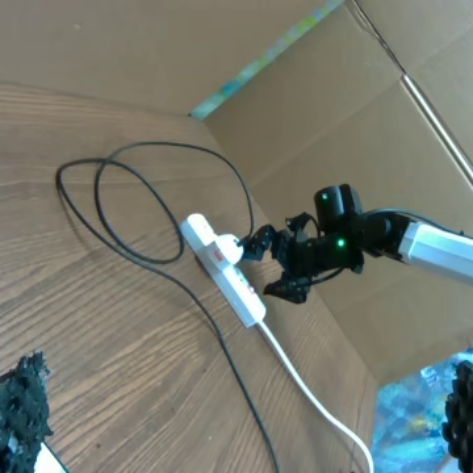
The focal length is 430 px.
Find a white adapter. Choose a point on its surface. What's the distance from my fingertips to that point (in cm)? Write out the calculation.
Where the fingertips would meet: pixel (249, 388), depth ≈ 9.5 cm
White adapter: pixel (218, 251), depth ≈ 66.8 cm
Ahead = object depth - fingertip depth = 66.8 - 9.5 = 57.3 cm
Right of the fingertips ≈ -5.3 cm
Down from the fingertips ≈ -1.2 cm
Straight-line distance = √(ahead² + right² + down²) = √(57.3² + (-5.3)² + (-1.2)²) = 57.6 cm
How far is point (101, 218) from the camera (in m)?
0.558
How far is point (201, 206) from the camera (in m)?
0.814
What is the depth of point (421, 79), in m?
0.927
